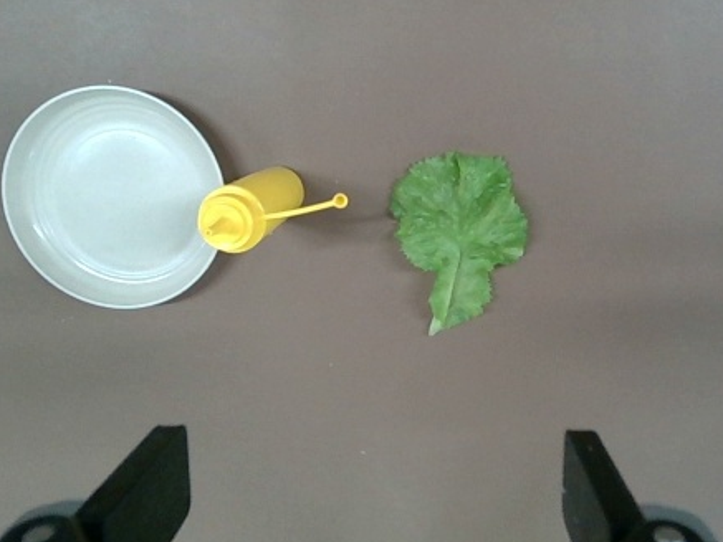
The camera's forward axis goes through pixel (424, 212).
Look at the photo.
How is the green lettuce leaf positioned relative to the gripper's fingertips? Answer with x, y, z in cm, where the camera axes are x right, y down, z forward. (4.4, -5.1, 40.4)
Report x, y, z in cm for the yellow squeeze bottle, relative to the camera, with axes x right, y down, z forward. (-12.2, -0.1, 42.8)
